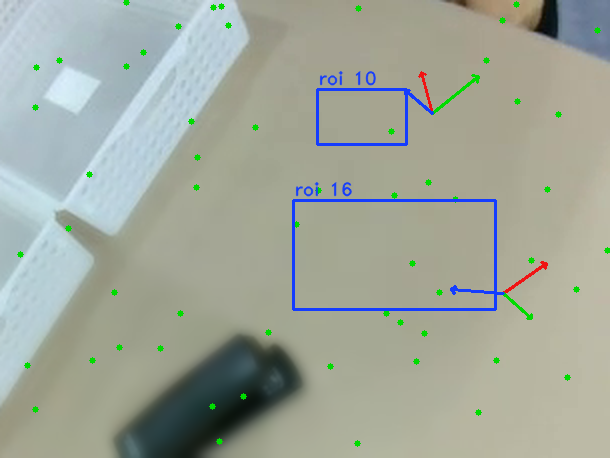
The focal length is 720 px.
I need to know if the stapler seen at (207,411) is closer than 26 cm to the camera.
No.
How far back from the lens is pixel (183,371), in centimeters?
46.8
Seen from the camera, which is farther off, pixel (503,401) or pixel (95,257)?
pixel (95,257)
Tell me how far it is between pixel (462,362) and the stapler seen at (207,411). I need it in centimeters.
15.3
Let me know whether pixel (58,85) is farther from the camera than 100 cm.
No.
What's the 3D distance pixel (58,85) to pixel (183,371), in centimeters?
30.0
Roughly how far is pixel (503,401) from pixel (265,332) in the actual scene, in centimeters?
15.7
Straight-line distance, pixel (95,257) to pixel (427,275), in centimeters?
24.4
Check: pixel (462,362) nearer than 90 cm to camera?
Yes.
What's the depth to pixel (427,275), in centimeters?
44.9
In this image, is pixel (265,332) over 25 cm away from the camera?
Yes.
